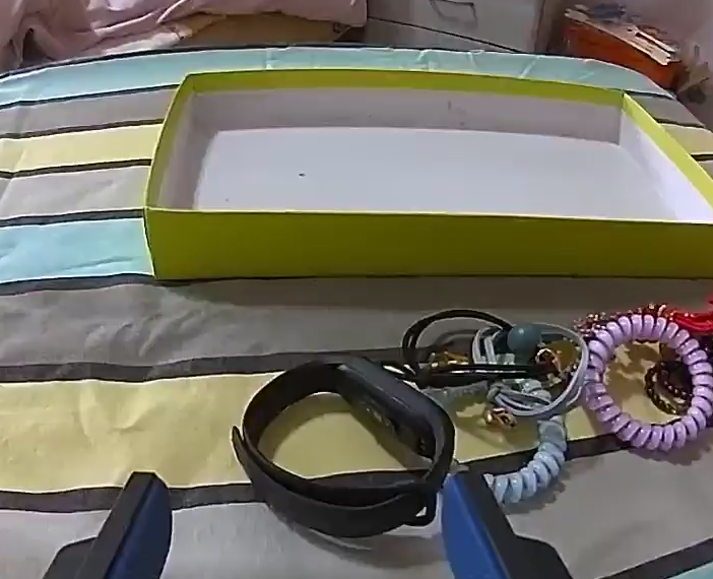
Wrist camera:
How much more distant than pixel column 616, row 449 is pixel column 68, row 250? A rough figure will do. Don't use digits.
Two inches.
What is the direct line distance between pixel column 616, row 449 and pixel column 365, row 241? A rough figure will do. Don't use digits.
Five inches.
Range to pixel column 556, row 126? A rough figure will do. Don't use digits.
Fifteen inches.
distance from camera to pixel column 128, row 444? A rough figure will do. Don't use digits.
Seven inches.
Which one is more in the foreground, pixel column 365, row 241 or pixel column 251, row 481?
Pixel column 251, row 481.
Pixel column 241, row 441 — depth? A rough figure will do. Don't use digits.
Seven inches.
